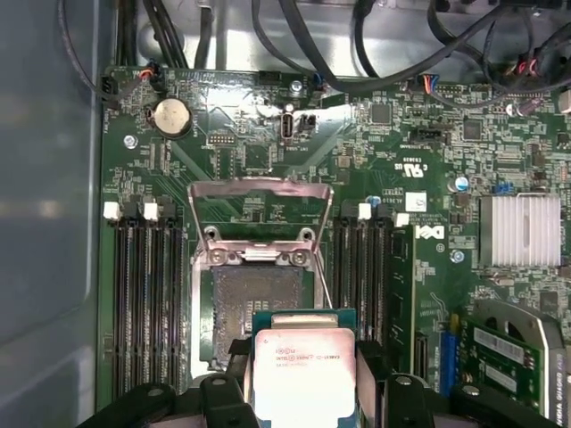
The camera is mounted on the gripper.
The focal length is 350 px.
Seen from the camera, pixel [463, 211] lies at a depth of 22 cm.
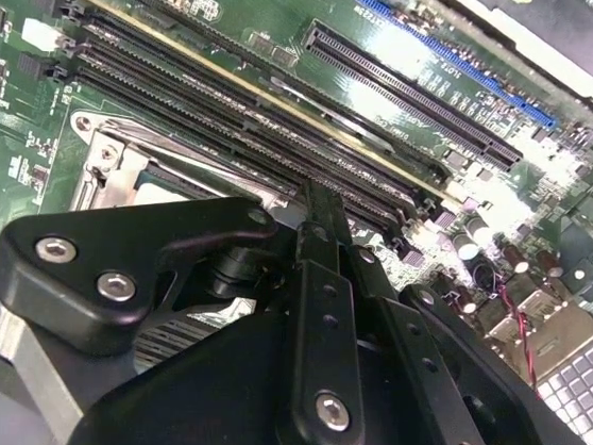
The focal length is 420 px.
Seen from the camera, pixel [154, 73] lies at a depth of 15 cm.
